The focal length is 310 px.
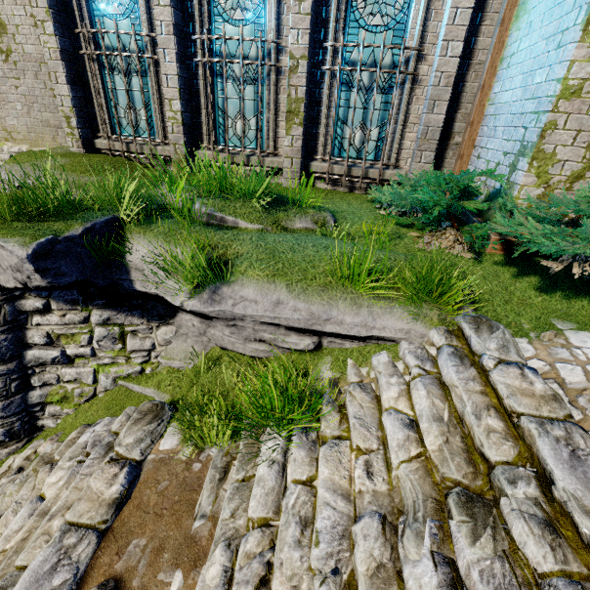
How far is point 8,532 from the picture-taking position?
12.4ft

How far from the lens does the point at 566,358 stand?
311cm

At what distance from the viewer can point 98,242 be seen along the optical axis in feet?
14.6

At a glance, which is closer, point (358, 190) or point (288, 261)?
point (288, 261)

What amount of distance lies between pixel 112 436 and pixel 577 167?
7.56 metres

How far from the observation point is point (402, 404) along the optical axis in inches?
132

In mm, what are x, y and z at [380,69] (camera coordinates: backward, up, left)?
(-6407, 4707, -1789)

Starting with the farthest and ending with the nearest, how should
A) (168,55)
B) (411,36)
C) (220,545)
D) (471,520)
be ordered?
(168,55)
(411,36)
(220,545)
(471,520)

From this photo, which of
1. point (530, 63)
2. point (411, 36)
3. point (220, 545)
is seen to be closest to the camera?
point (220, 545)

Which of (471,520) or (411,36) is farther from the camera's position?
(411,36)

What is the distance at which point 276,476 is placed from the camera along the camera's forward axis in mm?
3364

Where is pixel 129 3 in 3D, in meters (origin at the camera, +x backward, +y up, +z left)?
(-7.08, 6.67, 3.78)

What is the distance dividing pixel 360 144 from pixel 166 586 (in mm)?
8260

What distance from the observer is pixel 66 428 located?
5594 millimetres

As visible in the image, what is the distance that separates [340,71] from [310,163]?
77.7 inches

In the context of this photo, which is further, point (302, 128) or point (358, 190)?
point (358, 190)

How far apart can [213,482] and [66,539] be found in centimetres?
147

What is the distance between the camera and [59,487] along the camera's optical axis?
13.3 feet

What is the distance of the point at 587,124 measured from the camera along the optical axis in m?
4.07

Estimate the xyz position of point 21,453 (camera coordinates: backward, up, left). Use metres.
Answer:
(-5.56, -2.75, 4.75)

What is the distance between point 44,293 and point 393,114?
25.0ft

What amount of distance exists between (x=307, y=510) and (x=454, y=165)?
7492 millimetres

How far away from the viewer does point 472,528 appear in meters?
2.19
